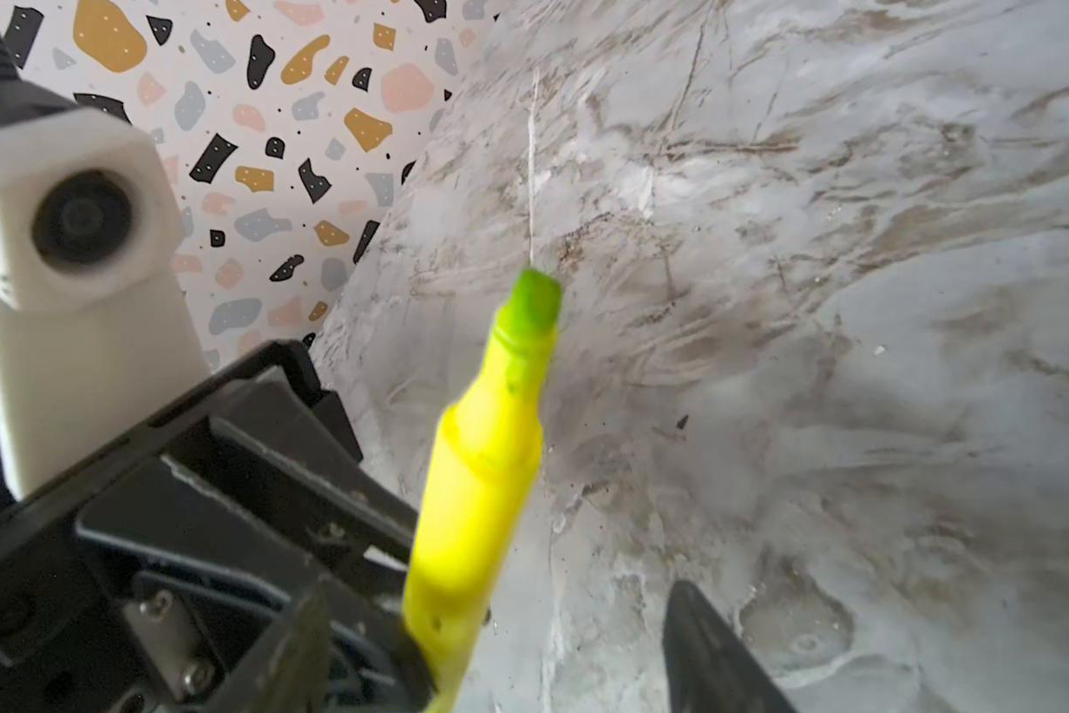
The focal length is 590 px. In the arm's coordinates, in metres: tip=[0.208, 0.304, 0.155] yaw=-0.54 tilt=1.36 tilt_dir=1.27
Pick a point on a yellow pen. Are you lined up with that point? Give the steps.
Yellow pen: at (488, 442)
Spot straight below the gripper: (489, 613)
Error right in the picture ≈ 0.024 m
Error up in the picture ≈ 0.010 m
Picture right, in the arm's axes = (cos(yaw), sin(yaw)) = (cos(-0.54), sin(-0.54)) = (0.858, -0.514)
Picture up, in the arm's axes = (-sin(yaw), cos(yaw)) = (0.514, 0.858)
Move = error right · picture right + error up · picture up = 0.024 · (0.858, -0.514) + 0.010 · (0.514, 0.858) = (0.026, -0.004) m
Goal = tip + move = (0.208, 0.304) + (0.026, -0.004) = (0.234, 0.300) m
Length of the move = √(0.026² + (-0.004)²) = 0.026 m
Lined up (within 0.02 m)? 0.026 ≥ 0.02, so no
